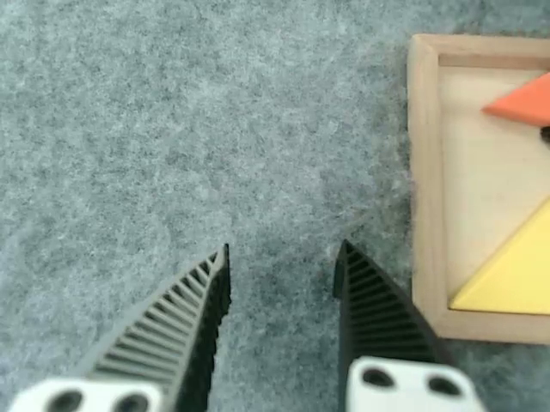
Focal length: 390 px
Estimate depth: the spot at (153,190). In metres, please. 0.156
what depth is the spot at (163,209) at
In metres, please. 0.154
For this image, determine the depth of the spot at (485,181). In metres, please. 0.152
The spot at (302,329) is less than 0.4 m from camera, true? yep
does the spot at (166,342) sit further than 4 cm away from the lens yep
